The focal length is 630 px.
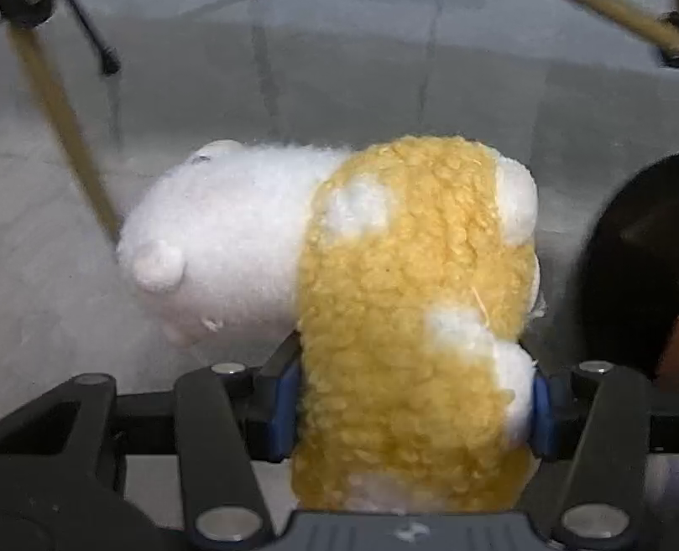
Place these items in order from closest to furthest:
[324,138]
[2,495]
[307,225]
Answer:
[2,495] < [307,225] < [324,138]

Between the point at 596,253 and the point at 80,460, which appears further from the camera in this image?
the point at 596,253

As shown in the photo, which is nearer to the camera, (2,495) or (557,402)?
(2,495)

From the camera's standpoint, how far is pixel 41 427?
87 mm

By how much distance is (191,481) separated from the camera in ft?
0.241

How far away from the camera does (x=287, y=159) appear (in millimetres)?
155

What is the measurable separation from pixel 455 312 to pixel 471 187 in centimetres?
3.3

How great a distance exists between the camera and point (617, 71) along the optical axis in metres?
0.686

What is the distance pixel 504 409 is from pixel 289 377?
0.130ft

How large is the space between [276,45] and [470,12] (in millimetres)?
256

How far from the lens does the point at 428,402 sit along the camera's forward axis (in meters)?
0.109

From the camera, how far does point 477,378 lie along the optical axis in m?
0.109

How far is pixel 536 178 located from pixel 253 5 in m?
0.440

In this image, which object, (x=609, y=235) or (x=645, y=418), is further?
(x=609, y=235)

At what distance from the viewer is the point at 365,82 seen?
27.19 inches

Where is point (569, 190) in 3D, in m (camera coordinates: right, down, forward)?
(0.233, -0.084, 0.604)

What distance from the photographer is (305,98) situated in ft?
2.238

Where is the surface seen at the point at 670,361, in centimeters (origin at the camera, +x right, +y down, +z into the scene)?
(23.0, 6.7, 39.6)

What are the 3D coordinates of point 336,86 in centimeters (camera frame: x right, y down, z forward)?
(-0.5, -21.3, 69.0)

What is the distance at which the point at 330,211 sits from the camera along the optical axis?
136 mm

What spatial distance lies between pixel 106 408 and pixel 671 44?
0.295 meters

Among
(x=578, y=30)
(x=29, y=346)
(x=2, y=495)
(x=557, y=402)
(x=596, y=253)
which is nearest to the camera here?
(x=2, y=495)

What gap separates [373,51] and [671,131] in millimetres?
369
